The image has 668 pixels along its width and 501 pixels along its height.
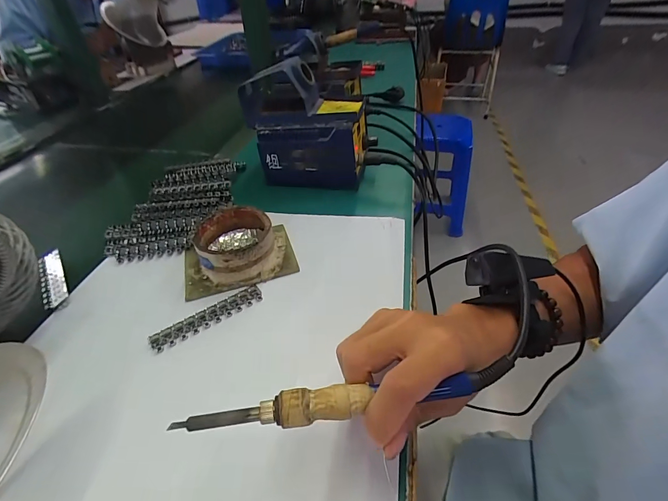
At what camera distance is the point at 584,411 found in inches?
10.73

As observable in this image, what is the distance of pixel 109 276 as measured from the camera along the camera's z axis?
1.228 ft

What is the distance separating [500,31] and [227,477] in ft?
8.042

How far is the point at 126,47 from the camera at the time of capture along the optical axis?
0.971 meters

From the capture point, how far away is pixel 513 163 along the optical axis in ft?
6.550

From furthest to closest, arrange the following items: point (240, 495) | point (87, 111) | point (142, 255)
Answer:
point (87, 111) > point (142, 255) > point (240, 495)

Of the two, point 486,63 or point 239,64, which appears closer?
point 239,64

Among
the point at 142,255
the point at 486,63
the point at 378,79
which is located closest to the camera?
the point at 142,255

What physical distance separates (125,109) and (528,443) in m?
1.005

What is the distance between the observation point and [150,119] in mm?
865

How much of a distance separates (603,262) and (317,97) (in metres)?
0.387

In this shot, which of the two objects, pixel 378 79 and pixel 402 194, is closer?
pixel 402 194

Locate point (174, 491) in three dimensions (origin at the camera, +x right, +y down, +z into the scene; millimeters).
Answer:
(-104, 157, 224)

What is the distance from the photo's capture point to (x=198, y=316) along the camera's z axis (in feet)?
1.083

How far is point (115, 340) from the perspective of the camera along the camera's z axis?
1.031 ft

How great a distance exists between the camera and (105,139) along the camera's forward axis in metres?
0.824

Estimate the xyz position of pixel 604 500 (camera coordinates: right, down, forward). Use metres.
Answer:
(0.177, 0.164, 0.232)

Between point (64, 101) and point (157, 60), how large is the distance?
1.142 feet

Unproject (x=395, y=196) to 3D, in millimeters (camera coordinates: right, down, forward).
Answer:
(90, -79, 500)

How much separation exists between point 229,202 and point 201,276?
13.6cm

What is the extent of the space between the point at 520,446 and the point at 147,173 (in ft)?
2.143

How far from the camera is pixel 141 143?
86.7 centimetres
